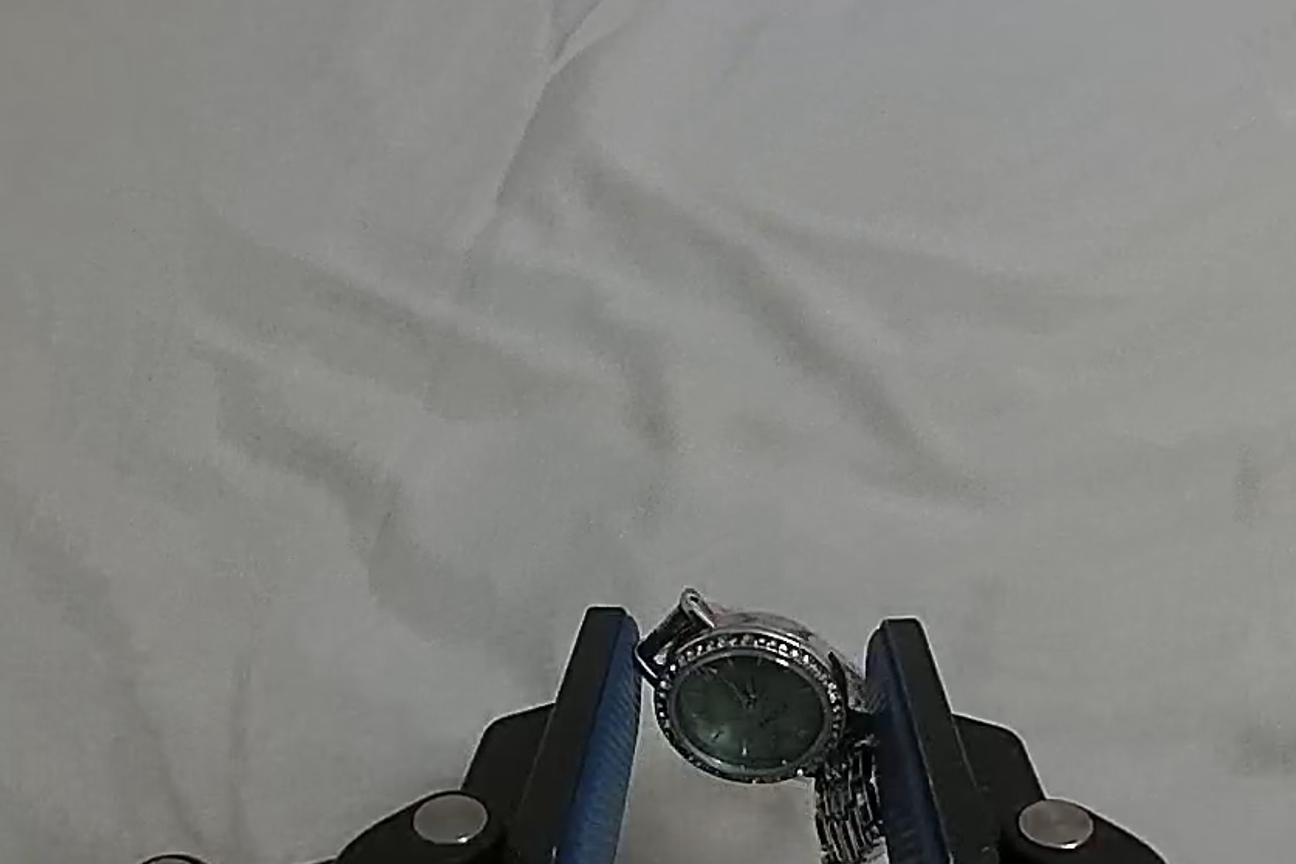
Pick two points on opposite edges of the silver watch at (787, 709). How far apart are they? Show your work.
Actual size ≈ 2.3 cm
Edges: (734, 780), (834, 648)
Apparent size = √((834 - 734)² + (780 - 648)²) = 166 px
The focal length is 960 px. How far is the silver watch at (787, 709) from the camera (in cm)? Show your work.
Distance from the camera = focal length · actual size / apparent size = 960 · 2.3 / 166 = 13.3 cm
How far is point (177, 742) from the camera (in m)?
0.17
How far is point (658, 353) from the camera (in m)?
0.27
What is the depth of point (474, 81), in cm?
34.5
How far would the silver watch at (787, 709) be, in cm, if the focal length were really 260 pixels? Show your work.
Distance from the camera = focal length · actual size / apparent size = 260 · 2.3 / 166 = 3.6 cm
